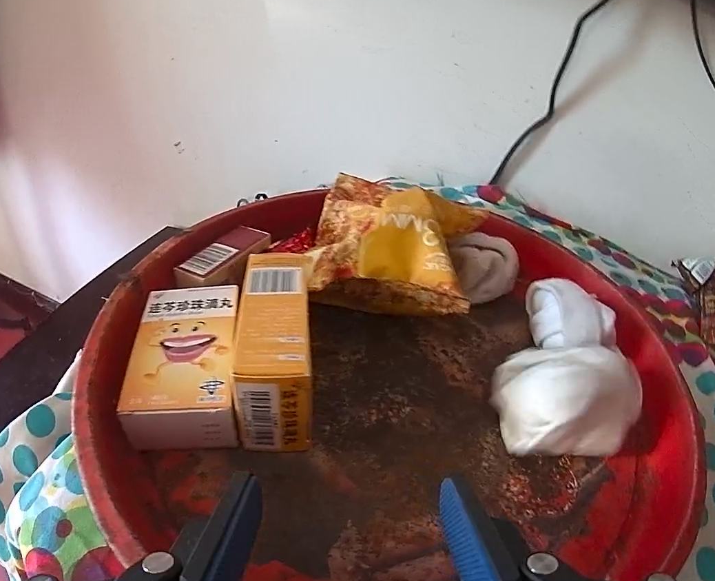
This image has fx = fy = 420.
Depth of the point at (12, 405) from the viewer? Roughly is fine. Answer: Around 13 inches.
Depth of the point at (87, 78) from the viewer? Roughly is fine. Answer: Around 22 inches.
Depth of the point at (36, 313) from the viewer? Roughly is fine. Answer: Around 41 inches.
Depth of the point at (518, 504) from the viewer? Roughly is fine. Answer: Around 6 inches.
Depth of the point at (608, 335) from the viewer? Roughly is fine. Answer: Around 8 inches.
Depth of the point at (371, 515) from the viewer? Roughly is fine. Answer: Around 6 inches.
